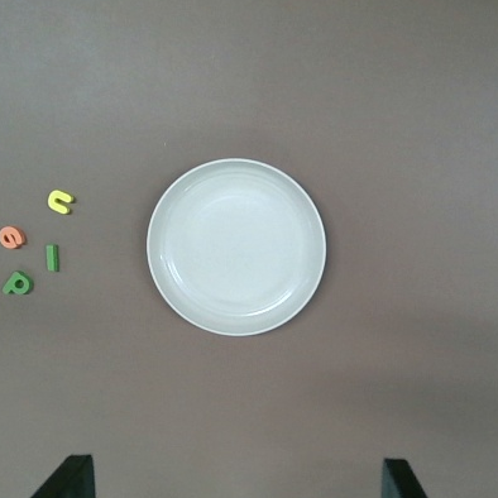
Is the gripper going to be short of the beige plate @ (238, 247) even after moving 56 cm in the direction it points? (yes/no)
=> no
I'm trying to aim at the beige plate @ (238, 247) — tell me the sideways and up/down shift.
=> Approximately 2.7 cm left and 6.4 cm up.
